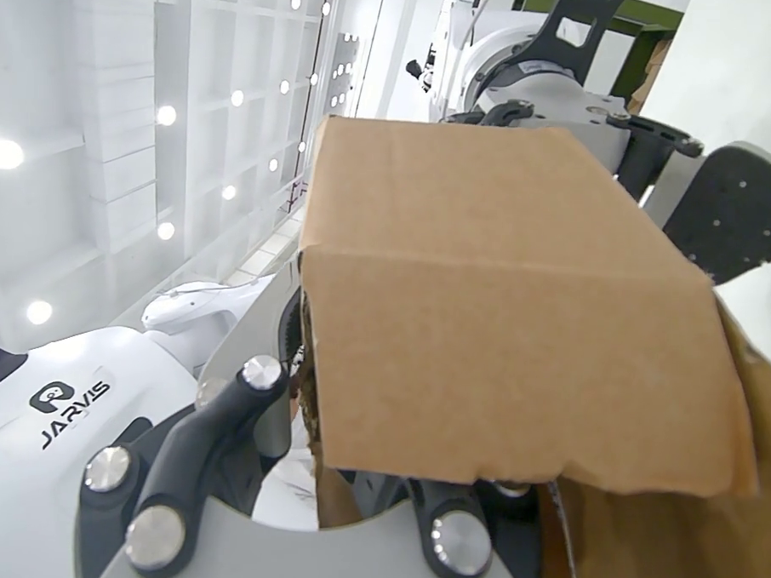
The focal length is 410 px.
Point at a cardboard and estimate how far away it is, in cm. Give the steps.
Position in the image: (506, 321)
Endpoints: (307, 296), (719, 317)
Apparent size = sqrt((719 - 307)^2 + (317 - 296)^2) = 413 px
Real size: about 7.1 cm
Distance from the camera = focal length * real size / apparent size = 410 * 7.1 / 413 = 7.0 cm
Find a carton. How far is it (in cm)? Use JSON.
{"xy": [726, 570], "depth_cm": 5.2}
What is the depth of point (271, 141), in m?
6.571
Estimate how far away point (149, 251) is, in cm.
511.3
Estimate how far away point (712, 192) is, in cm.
15.2
